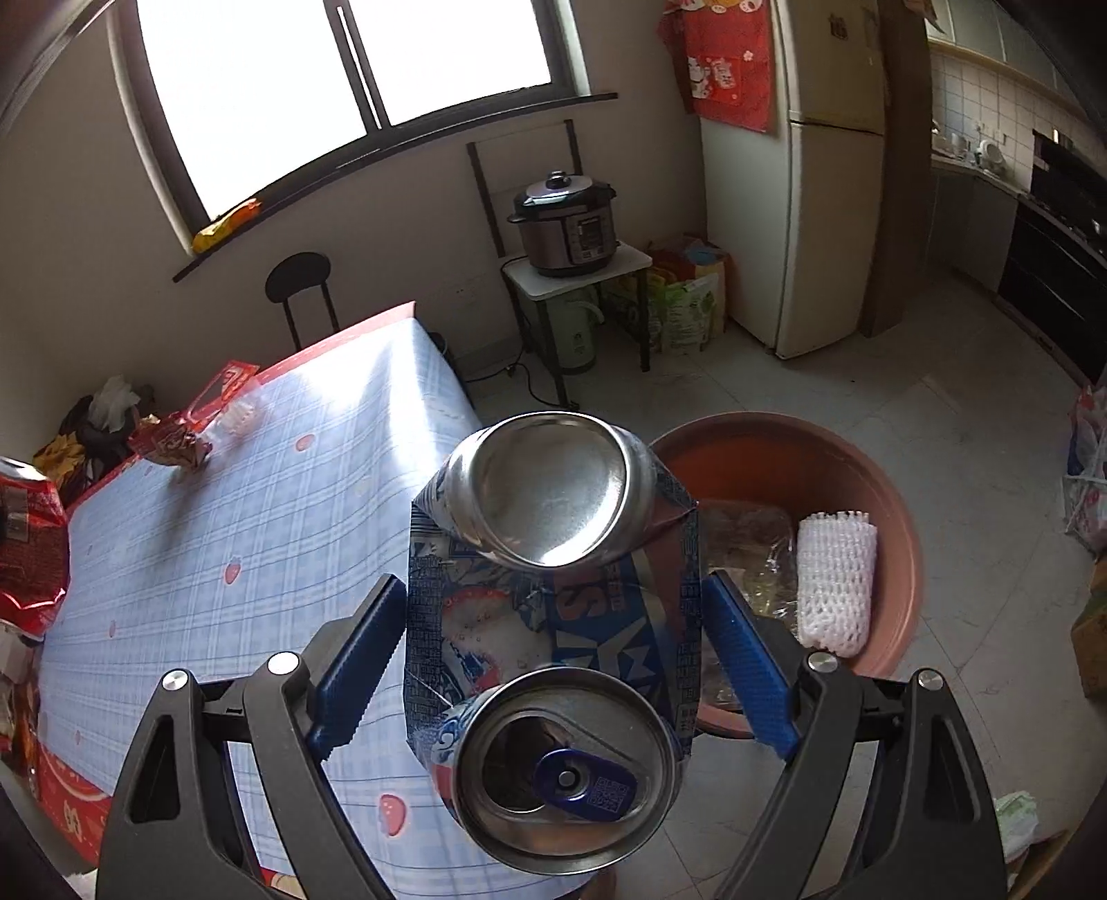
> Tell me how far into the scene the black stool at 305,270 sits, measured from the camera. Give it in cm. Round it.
Depth: 94 cm.
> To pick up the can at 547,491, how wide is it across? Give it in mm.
Around 54 mm, I'd say.
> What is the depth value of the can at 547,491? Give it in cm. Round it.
Roughly 11 cm from the viewpoint.
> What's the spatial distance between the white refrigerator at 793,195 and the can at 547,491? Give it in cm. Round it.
The distance is about 129 cm.
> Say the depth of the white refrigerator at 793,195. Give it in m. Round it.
I'd say 0.89 m.
